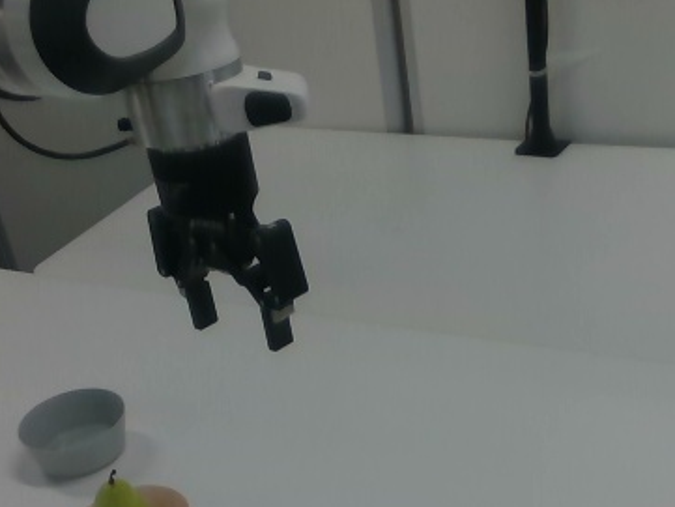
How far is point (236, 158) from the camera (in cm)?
82.7
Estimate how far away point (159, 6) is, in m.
0.724
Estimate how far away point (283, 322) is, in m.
0.869
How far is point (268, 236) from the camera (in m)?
0.823
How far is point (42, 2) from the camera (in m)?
0.678
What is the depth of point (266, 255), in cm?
82.8
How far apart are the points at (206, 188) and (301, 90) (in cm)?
9.8
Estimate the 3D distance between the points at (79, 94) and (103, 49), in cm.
3.6
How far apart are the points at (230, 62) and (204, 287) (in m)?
0.203
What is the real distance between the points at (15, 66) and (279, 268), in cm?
22.8
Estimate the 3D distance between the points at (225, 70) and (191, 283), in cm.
19.4
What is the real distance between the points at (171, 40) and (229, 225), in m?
0.150
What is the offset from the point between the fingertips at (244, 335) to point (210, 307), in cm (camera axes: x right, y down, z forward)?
-3.1, -2.4, 2.5
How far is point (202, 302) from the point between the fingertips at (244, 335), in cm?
4.9
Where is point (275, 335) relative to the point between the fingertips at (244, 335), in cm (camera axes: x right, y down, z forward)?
3.0, 0.2, -4.2
